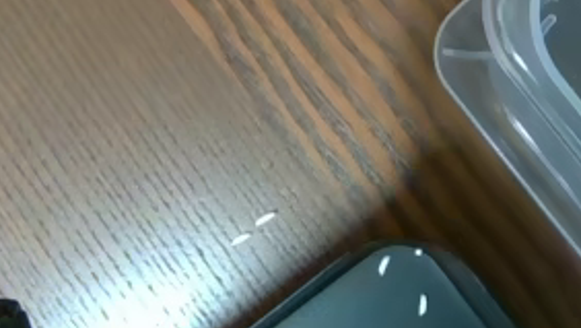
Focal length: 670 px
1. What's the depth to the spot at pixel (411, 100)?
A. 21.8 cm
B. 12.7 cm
A
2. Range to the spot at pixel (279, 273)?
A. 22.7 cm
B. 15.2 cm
A
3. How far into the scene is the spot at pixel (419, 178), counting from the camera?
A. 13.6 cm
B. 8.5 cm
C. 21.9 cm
C
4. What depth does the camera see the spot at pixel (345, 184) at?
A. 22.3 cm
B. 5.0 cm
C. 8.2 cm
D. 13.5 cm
A
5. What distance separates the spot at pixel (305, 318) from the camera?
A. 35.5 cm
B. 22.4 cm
B
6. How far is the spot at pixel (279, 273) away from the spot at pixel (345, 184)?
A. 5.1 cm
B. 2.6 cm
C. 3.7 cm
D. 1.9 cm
C
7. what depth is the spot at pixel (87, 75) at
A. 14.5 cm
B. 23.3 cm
B
